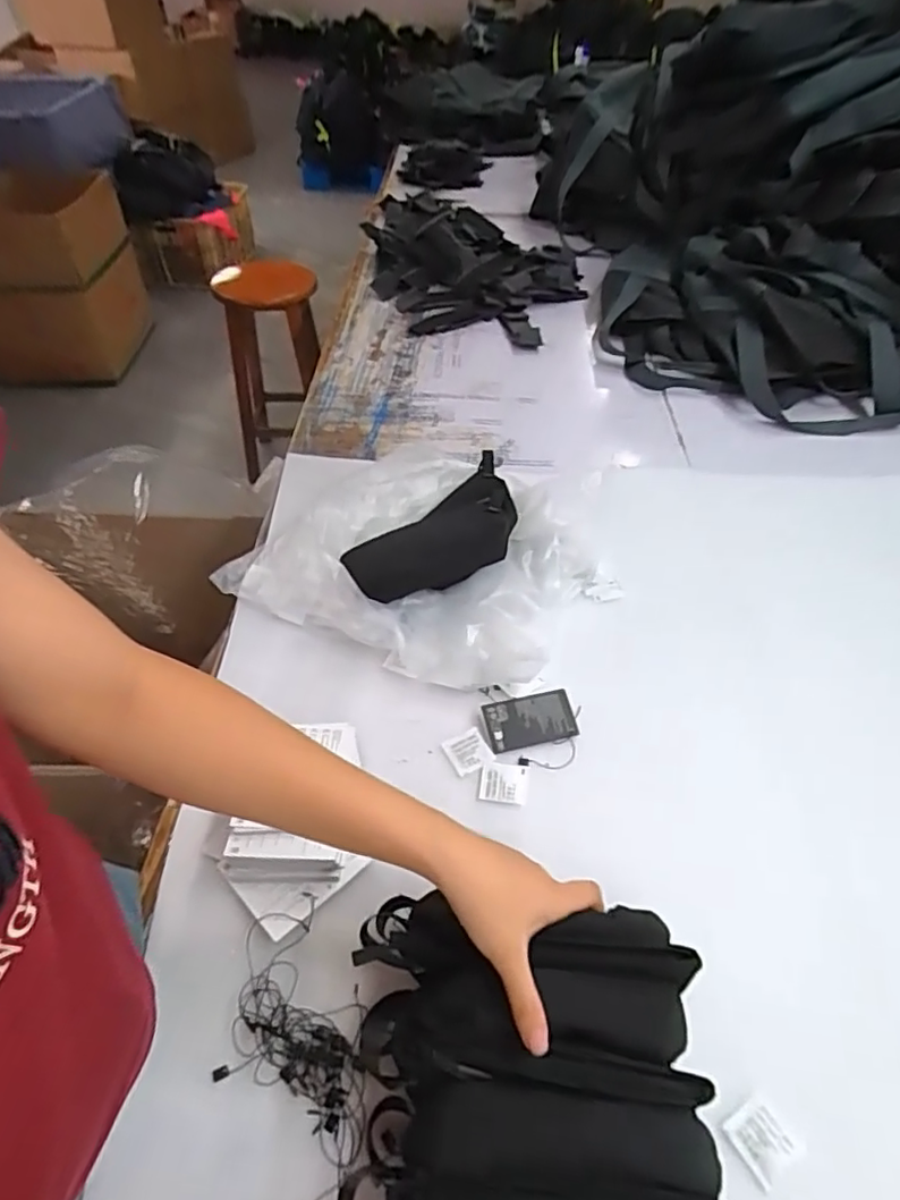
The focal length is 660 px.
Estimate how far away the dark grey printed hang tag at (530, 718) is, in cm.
65.3
